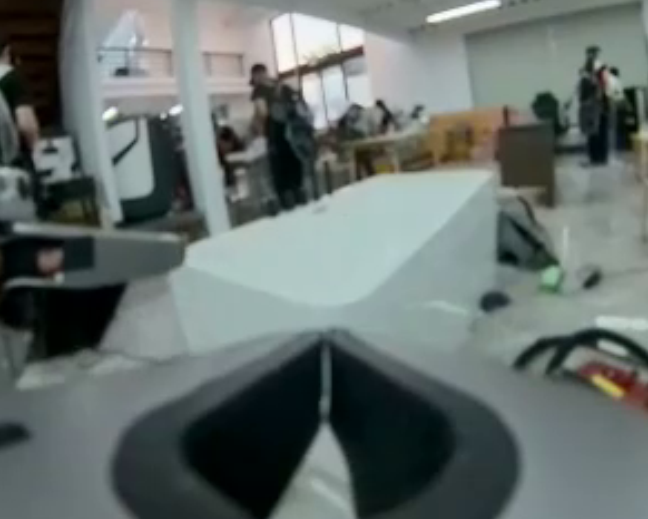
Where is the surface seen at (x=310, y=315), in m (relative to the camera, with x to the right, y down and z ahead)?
(-0.026, 0.109, 0.667)

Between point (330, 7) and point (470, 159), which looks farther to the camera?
point (470, 159)

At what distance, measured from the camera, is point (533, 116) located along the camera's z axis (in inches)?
195.03

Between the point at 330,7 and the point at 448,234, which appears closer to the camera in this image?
the point at 448,234

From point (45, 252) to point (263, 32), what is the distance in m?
6.294

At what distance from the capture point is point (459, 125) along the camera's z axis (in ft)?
18.745

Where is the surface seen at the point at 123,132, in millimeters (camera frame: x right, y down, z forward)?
(-1969, -1140, 2783)

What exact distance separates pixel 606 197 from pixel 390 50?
192.38 inches

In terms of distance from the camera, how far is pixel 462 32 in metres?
4.816

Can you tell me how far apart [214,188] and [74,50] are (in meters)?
1.962

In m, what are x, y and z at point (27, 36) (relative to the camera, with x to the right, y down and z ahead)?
(-3.129, -2.068, 2.241)

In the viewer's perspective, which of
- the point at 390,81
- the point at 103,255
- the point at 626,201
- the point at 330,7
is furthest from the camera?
the point at 390,81

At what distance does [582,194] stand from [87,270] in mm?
3663

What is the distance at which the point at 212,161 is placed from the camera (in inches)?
119.75

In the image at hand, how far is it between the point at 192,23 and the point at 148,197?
1795mm

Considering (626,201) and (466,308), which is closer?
(466,308)

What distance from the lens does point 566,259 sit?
1.718m

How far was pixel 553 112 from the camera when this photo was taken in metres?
4.696

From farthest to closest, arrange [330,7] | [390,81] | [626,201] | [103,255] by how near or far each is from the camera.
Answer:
[390,81] > [330,7] > [626,201] > [103,255]

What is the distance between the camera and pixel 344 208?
138.4cm

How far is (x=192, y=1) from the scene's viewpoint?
8.247ft

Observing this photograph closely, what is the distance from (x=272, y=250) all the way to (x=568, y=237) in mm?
2021

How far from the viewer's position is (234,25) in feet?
14.970
